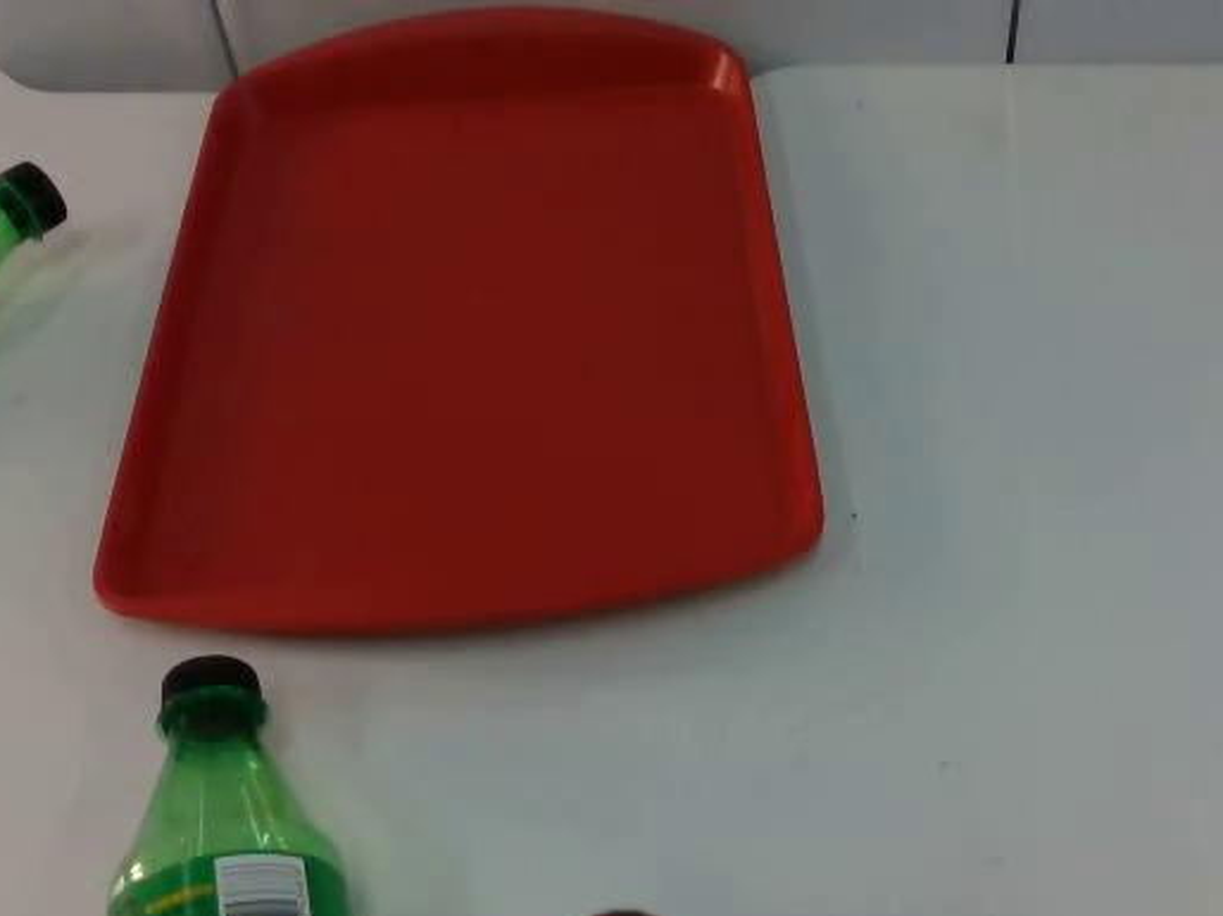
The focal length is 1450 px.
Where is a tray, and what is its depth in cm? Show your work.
Pixel: (460, 312)
Edge pixels: (149, 360), (784, 281)
Span in pixels = sqrt((784 - 149)^2 + (360 - 281)^2) = 640 px
Physical span: about 26.0 cm
Distance = focal length * physical span / span in pixels = 1450 * 26.0 / 640 = 58.9 cm
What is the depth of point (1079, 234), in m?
0.64
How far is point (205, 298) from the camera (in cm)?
62.6
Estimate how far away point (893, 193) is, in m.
0.66
